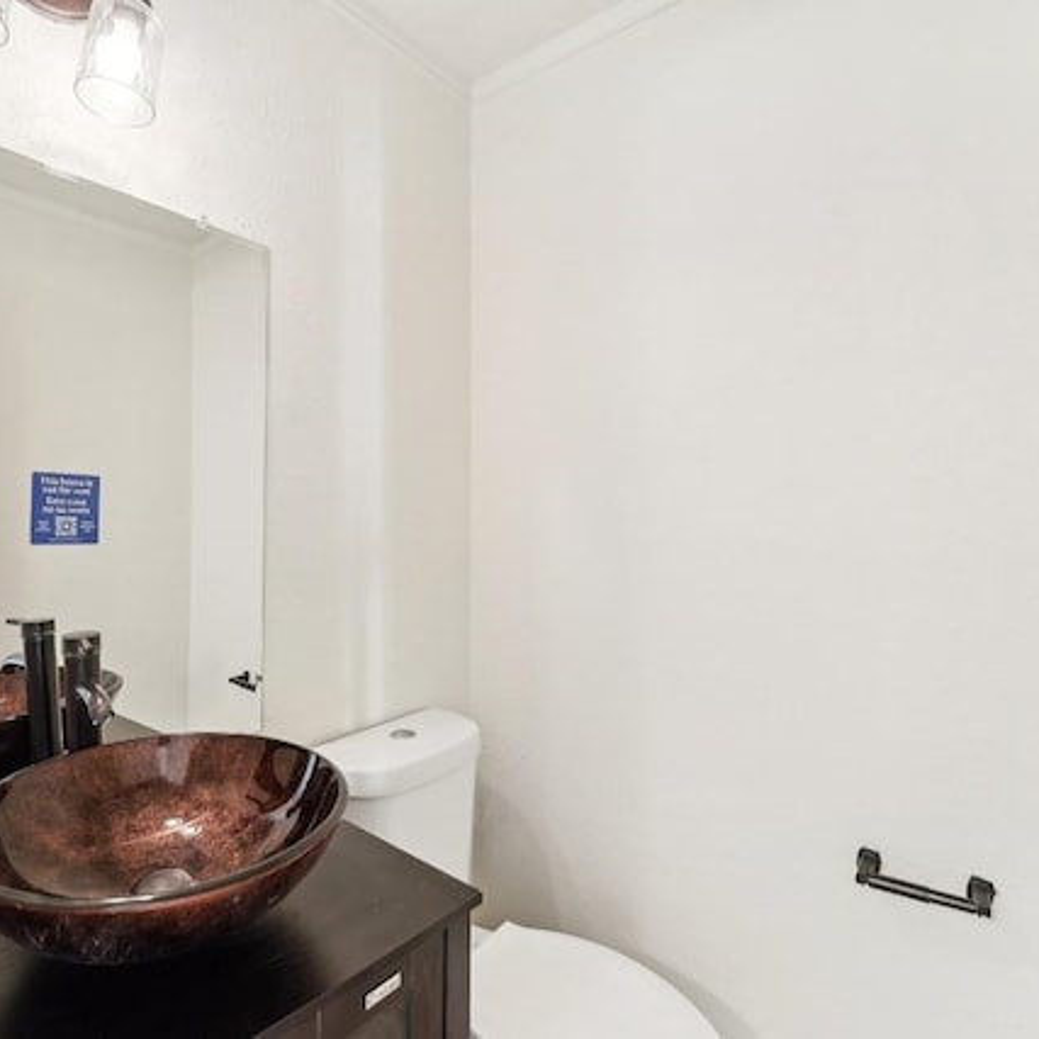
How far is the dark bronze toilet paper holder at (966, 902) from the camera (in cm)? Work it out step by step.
Opposite edges: (854, 864), (994, 901)
Real size ≈ 23.3 cm
Apparent size = √((994 - 854)² + (901 - 864)²) = 145 px
Focal length ≈ 680 px
Distance from the camera = focal length · real size / apparent size = 680 · 23.3 / 145 = 109.3 cm
